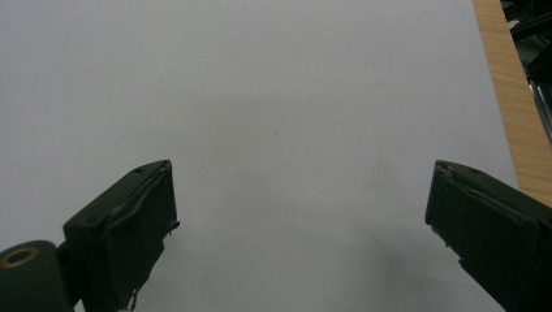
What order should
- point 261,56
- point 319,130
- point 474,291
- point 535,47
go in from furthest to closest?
1. point 535,47
2. point 261,56
3. point 319,130
4. point 474,291

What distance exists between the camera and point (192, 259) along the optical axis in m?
0.115

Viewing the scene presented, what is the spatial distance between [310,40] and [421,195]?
0.386ft

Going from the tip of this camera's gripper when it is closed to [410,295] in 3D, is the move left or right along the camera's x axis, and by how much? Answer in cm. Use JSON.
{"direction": "right", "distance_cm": 4.5}

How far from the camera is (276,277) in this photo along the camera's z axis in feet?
0.370

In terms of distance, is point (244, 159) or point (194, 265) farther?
point (244, 159)

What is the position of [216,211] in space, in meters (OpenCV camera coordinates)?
(-0.026, 0.025, 0.126)

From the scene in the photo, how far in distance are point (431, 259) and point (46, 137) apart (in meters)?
0.192

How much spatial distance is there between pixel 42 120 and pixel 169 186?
0.115 metres

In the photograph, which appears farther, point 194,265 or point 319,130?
point 319,130

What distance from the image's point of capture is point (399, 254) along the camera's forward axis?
0.391 feet

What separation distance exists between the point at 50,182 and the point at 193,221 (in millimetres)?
71

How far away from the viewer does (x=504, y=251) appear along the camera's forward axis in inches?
2.54

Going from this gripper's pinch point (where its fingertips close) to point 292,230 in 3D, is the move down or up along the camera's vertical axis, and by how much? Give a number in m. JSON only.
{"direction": "down", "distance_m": 0.026}

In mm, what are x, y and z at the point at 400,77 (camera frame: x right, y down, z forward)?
(76, -48, 172)

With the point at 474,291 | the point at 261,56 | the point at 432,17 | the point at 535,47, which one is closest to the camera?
the point at 474,291

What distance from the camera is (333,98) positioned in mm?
162

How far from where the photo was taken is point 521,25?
934 mm

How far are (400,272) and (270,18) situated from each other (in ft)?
0.571

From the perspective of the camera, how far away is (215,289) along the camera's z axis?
110mm

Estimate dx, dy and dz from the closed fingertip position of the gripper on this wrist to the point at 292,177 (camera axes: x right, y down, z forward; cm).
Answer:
(-0.1, 0.4, 2.3)

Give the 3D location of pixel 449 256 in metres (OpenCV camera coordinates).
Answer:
(0.074, 0.043, 0.119)

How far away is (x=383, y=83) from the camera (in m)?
0.169

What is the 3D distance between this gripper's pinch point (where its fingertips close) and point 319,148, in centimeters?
3.6

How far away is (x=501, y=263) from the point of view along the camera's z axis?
0.214 ft

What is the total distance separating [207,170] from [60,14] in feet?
0.554

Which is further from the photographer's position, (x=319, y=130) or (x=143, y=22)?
(x=143, y=22)
